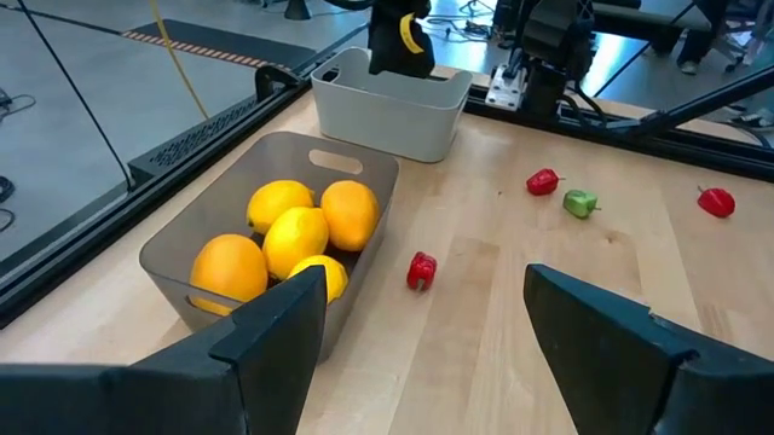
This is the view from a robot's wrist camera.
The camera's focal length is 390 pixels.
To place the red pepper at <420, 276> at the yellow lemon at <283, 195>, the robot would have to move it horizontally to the left in the image.
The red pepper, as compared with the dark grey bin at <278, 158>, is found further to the right in the image.
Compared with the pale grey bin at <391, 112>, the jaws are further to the right in the image.
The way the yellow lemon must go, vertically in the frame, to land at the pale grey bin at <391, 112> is up.
